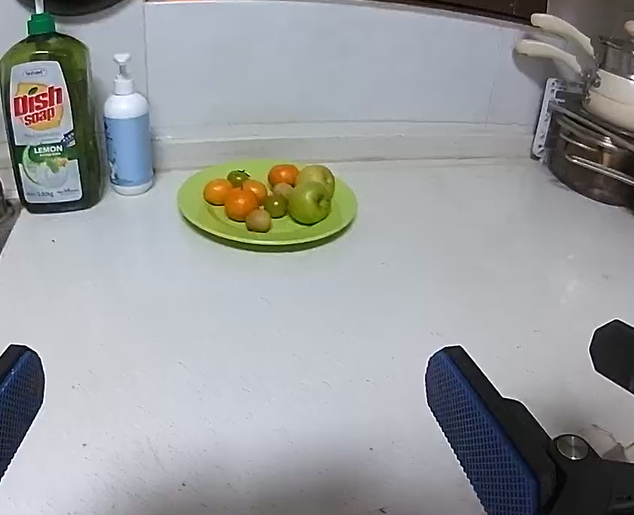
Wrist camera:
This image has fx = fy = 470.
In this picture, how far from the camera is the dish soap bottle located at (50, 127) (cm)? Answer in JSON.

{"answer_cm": 45.8}

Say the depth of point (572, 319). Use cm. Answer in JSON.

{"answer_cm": 45.2}

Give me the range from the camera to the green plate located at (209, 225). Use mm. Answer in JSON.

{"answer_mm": 503}

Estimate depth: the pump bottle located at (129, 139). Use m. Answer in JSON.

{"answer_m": 0.534}

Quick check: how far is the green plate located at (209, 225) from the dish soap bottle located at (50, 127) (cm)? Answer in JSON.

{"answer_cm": 22.4}

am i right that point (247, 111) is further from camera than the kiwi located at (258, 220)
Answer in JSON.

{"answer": true}

